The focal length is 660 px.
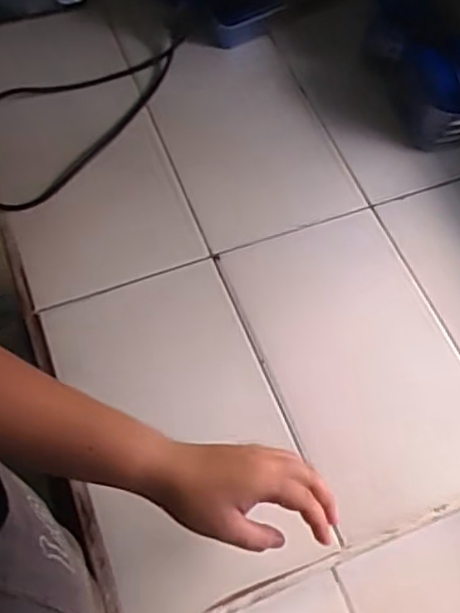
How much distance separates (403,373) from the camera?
70.1 centimetres

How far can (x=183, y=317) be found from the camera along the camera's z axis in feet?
2.306

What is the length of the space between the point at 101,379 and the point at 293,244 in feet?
0.855

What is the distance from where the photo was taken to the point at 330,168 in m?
0.812

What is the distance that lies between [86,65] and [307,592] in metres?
0.664

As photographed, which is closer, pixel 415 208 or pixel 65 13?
pixel 415 208

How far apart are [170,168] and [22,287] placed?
214 mm

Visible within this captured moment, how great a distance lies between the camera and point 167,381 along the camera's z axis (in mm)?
675

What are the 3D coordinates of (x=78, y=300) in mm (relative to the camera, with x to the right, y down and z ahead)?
(-159, -6, 700)

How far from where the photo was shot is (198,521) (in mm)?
497

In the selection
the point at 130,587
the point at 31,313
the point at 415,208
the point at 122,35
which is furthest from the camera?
the point at 122,35

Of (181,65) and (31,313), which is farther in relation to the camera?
(181,65)

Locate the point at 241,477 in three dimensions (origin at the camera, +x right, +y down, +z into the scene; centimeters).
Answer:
(0.8, 12.5, 49.7)

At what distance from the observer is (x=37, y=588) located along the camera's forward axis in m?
0.310

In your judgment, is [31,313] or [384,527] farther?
[31,313]

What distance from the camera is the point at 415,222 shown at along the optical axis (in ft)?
2.610

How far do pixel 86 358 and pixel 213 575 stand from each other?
0.238 metres

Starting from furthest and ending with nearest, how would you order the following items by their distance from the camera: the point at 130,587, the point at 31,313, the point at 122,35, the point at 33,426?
the point at 122,35
the point at 31,313
the point at 130,587
the point at 33,426

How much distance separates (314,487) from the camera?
52.2 centimetres

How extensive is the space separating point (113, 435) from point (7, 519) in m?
0.189

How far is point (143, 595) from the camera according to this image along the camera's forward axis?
587 millimetres

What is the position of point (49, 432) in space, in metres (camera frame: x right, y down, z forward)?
(-0.130, 0.090, 0.485)

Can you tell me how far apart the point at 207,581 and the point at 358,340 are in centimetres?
28.6
